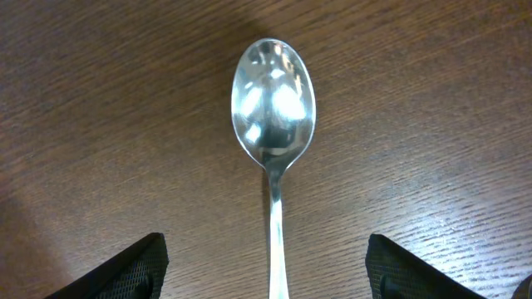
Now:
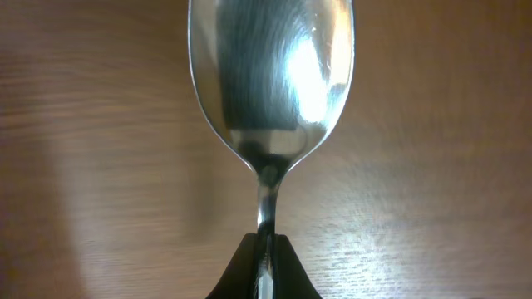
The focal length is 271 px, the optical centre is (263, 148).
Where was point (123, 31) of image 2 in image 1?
[36, 75]
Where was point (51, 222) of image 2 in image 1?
[38, 279]
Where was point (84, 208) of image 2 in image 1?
[61, 257]
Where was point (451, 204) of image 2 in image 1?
[457, 147]
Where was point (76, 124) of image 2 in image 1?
[28, 177]
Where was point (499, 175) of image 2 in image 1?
[511, 90]
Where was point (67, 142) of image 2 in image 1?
[27, 196]
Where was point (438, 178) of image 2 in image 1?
[424, 119]
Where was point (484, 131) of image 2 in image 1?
[461, 41]
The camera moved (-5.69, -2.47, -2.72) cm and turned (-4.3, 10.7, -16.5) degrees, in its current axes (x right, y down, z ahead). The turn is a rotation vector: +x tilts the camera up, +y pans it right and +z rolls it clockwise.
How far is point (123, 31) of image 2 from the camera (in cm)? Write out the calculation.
In image 1: (36, 75)
Lens distortion: small
Without the rotation = (36, 75) rotated by (4.3, -10.7, 16.5) degrees = (-34, -50)
Disparity in x = -34 - 123 = -157 px
Pixels from centre = -34 - 263 = -297 px
Depth = (focal length × move right - pixels from centre × move ahead) / disparity = (271 × (-5.69) - (-297) × (-2.72)) / (-157) = (-1541.99 - 807.84) / (-157) = -2349.83 / (-157) = 15.0 cm
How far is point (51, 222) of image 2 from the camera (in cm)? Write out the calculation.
In image 1: (38, 279)
Lens distortion: small
Without the rotation = (38, 279) rotated by (4.3, -10.7, 16.5) degrees = (-89, 191)
Disparity in x = -89 - 51 = -140 px
Pixels from centre = -89 - 263 = -352 px
Depth = (focal length × move right - pixels from centre × move ahead) / disparity = (271 × (-5.69) - (-352) × (-2.72)) / (-140) = (-1541.99 - 957.44) / (-140) = -2499.43 / (-140) = 17.9 cm
